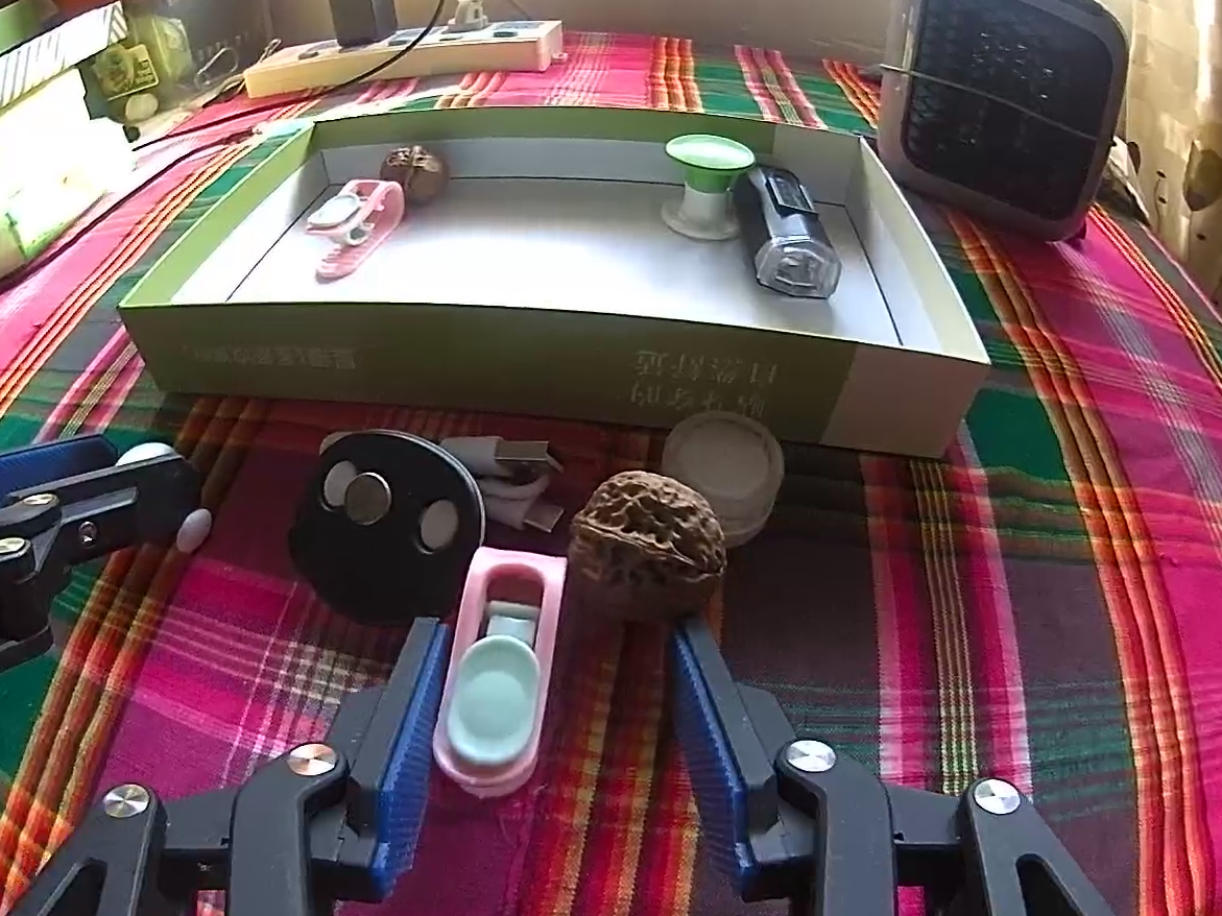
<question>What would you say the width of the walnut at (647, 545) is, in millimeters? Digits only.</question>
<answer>29</answer>
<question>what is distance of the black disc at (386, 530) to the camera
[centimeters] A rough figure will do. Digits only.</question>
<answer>13</answer>
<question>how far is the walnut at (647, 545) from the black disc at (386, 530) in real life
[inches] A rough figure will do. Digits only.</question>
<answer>2</answer>
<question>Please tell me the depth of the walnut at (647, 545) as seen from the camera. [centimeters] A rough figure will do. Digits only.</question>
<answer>11</answer>
